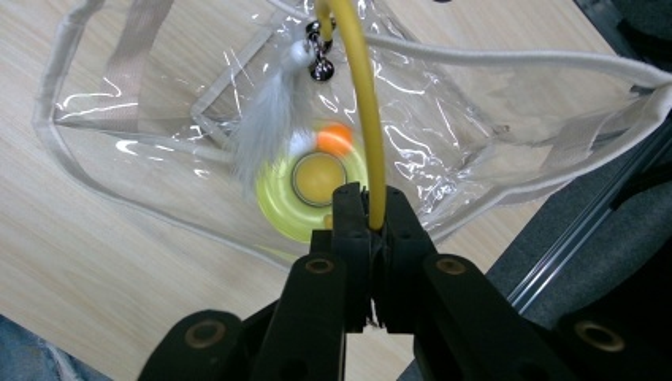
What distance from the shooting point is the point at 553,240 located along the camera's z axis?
45.50 inches

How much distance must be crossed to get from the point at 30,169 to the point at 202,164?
0.482 feet

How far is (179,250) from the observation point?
0.333 metres

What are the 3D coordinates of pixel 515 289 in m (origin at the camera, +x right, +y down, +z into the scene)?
(0.614, 0.332, 1.158)

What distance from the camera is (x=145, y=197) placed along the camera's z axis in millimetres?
322

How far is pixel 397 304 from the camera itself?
0.273 feet

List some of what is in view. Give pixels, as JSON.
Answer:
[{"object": "flexible wand", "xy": [365, 102]}, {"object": "small metal clasp", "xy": [319, 65]}, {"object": "pale grey feather tuft", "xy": [265, 119]}, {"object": "small orange ball", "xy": [335, 140]}]

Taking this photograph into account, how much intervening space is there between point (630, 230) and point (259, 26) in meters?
1.440

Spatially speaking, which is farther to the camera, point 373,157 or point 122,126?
point 122,126

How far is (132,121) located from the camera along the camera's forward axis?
25.4 cm

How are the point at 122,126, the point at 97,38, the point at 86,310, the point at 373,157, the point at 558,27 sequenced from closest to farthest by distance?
the point at 373,157 → the point at 122,126 → the point at 97,38 → the point at 86,310 → the point at 558,27

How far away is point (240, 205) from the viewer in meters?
0.336

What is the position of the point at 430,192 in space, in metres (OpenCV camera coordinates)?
(0.101, 0.002, 0.361)

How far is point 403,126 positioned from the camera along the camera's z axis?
0.351m

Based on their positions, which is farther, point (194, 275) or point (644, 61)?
point (644, 61)

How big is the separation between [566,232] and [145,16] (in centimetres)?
133.0

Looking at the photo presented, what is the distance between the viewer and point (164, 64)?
30.9cm

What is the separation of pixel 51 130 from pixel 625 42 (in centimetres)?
149.3
